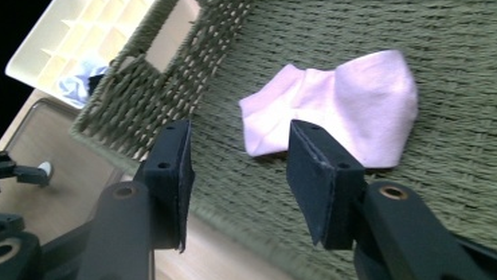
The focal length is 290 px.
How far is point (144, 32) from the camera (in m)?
0.246
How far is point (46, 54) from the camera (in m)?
0.500
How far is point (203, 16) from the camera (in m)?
0.293
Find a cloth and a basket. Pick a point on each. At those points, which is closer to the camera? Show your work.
Cloth: at (356, 98), depth ≈ 21.1 cm
Basket: at (308, 15), depth ≈ 30.6 cm
Depths: 21.1 < 30.6
Answer: cloth
